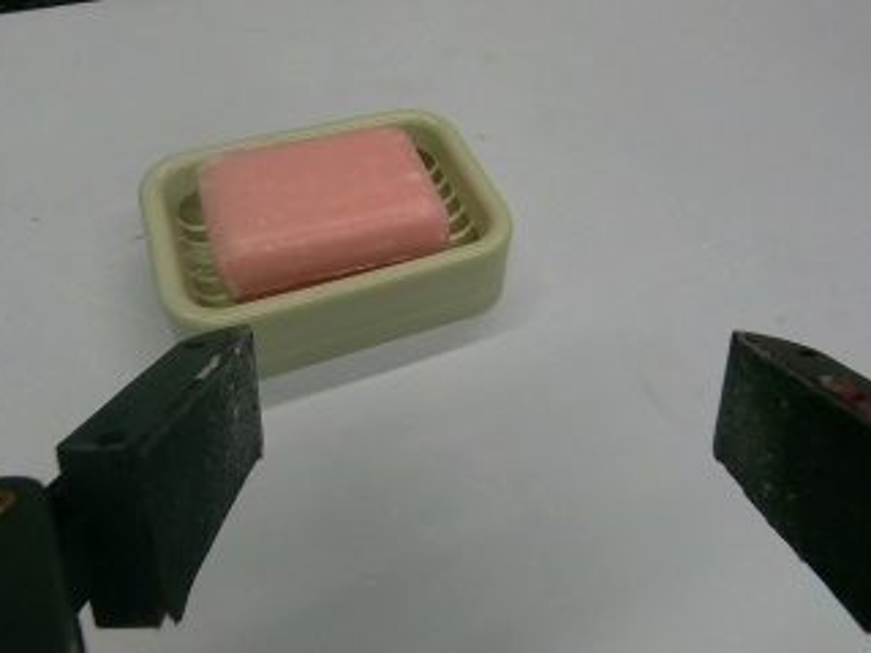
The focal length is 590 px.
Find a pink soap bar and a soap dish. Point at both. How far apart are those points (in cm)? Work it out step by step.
Pink soap bar: at (322, 210), depth ≈ 18.8 cm
Soap dish: at (317, 322), depth ≈ 19.2 cm
Difference across the image ≈ 3.6 cm
Depth difference = 19.2 - 18.8 = 0.4 cm
Total distance = √(difference across the image² + depth difference²) = √(3.6² + 0.4²) = 3.6 cm
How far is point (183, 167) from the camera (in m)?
0.216
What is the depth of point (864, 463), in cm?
6.8
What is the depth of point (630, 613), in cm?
16.9
